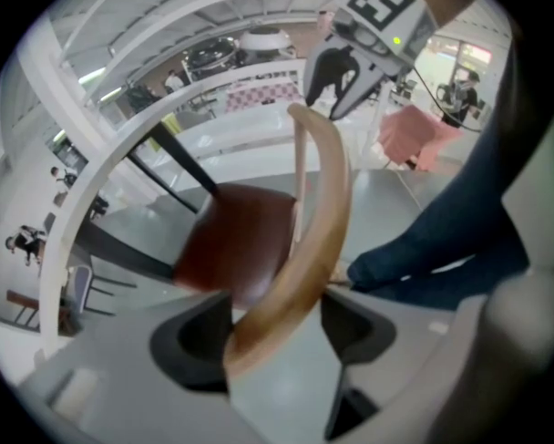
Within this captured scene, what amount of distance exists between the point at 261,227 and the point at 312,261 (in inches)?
12.17

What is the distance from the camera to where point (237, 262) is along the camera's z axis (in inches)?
13.88

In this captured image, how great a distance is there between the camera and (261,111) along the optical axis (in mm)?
962

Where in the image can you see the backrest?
[318,218]

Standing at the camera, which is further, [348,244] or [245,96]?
[245,96]

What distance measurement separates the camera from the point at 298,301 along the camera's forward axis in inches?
3.78

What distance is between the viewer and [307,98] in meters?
0.159

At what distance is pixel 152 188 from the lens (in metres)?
1.066

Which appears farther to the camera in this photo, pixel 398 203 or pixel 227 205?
pixel 398 203

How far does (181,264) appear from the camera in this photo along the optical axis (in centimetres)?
36.8

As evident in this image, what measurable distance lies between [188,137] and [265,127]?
0.787 m

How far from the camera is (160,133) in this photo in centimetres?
27.2

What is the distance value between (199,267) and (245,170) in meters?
1.201

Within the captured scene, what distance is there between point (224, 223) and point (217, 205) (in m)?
0.090

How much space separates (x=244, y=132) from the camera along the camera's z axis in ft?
2.678

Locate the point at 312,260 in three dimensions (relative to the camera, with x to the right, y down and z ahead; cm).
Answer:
(2.7, 3.0, 10.3)

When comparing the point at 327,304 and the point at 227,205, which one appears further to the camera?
the point at 227,205

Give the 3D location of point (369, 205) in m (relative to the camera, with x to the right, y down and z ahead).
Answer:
(0.636, -0.113, 0.837)
